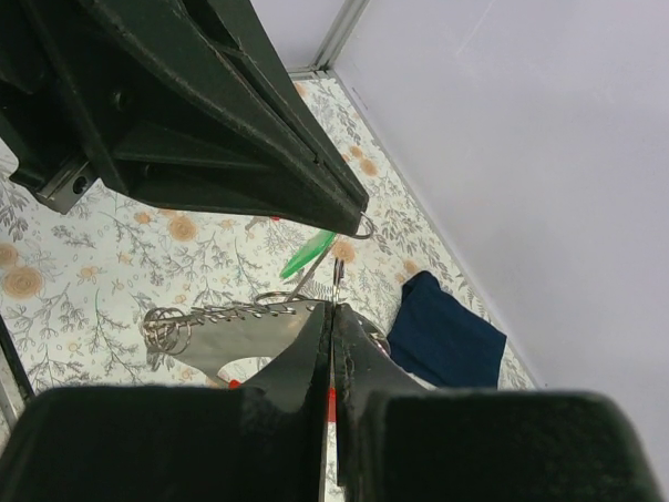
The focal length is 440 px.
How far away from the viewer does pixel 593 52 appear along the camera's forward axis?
608 mm

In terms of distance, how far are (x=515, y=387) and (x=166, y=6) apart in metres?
0.847

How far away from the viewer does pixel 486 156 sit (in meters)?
0.775

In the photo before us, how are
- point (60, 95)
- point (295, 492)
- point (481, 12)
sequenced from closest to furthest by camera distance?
point (295, 492) < point (60, 95) < point (481, 12)

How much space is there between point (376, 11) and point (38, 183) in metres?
0.864

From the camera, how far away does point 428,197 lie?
2.955ft

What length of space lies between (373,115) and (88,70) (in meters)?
0.881

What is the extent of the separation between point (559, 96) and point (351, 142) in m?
0.384

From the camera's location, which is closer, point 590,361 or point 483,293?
point 590,361

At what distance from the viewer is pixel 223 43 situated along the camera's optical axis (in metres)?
0.114

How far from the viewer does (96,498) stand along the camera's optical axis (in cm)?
2.9

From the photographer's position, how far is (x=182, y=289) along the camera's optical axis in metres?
0.583

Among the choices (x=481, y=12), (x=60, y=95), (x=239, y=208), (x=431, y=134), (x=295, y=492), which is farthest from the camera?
(x=431, y=134)

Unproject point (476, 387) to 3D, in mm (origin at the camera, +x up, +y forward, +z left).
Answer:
(-228, 719, -238)

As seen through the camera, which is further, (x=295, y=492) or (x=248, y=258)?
(x=248, y=258)

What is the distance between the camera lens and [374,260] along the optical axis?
768 mm

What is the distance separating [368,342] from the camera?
104mm

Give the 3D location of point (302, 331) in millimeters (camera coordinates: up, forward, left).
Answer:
(-21, 113, 8)

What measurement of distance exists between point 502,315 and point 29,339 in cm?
77.1

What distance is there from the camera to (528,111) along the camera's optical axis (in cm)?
69.7

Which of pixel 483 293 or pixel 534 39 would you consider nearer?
pixel 534 39

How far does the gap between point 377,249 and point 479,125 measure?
285mm

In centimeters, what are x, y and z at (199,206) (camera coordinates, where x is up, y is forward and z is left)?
(1.5, 15.0, 4.7)
